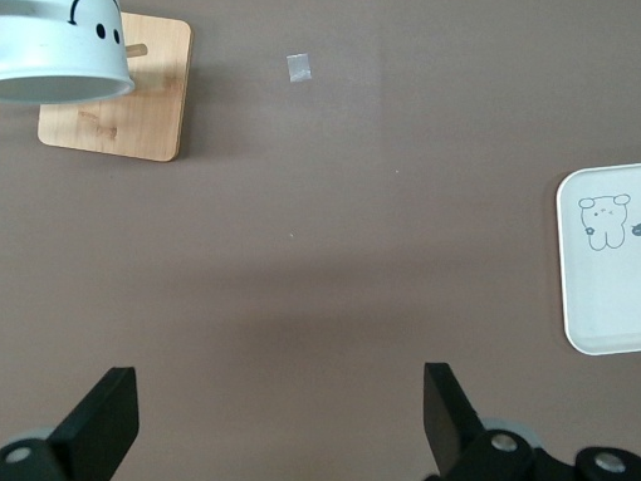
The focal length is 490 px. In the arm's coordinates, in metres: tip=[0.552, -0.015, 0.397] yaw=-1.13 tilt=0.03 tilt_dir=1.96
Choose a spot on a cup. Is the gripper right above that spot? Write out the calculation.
Cup: at (40, 13)
Going straight down, the gripper lands at: (315, 216)
Gap right in the image ≈ -0.143 m
Gap up in the image ≈ 0.156 m
Image right, in the arm's axes = (cos(yaw), sin(yaw)) = (cos(-1.13), sin(-1.13)) = (0.427, -0.904)
Image up, in the arm's axes = (-sin(yaw), cos(yaw)) = (0.904, 0.427)
Move = gap right · image right + gap up · image up = -0.143 · (0.427, -0.904) + 0.156 · (0.904, 0.427) = (0.080, 0.196) m
Goal = tip + move = (0.552, -0.015) + (0.080, 0.196) = (0.632, 0.181) m
Distance to move = √(0.080² + 0.196²) = 0.212 m
Lined up (within 0.02 m)? 0.212 ≥ 0.02, so no
